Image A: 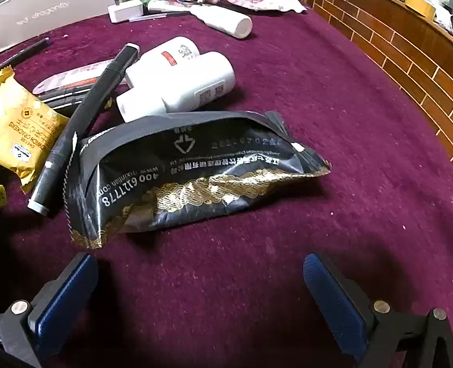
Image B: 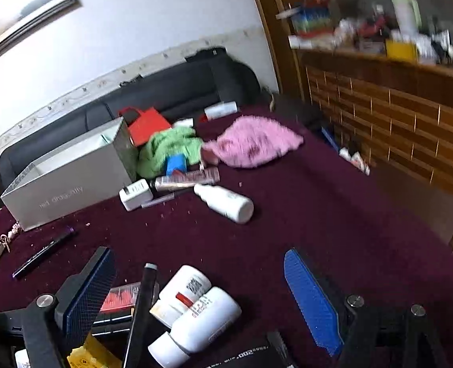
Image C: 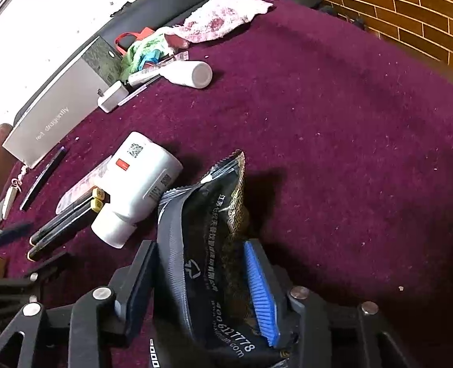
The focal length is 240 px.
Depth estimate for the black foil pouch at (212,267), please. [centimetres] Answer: approx. 10.3 cm
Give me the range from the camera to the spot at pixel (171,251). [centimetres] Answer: approx. 10.0 cm
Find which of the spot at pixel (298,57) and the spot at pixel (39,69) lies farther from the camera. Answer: the spot at pixel (39,69)
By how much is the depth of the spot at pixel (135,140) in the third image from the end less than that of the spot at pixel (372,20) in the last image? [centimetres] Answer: 48.5 cm
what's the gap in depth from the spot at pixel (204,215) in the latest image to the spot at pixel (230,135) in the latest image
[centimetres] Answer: approx. 7.0 cm
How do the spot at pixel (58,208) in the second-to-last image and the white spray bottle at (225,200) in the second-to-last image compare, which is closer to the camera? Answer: the white spray bottle at (225,200) in the second-to-last image
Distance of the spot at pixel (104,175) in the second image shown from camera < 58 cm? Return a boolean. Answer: true
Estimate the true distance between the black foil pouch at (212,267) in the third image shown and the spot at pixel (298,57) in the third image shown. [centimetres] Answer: approx. 19.8 cm
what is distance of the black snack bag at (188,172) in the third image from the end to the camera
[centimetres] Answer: approx. 11.0 cm
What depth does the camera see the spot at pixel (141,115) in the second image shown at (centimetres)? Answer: approx. 113.7 cm
